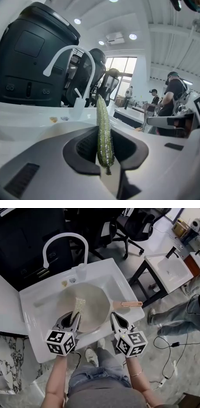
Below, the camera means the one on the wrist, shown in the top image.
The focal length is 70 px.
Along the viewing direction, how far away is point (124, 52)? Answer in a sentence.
That's 442.8 cm.
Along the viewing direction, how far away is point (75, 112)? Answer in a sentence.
That's 33.5 cm.
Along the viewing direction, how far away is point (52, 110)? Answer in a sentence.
That's 29.8 cm.
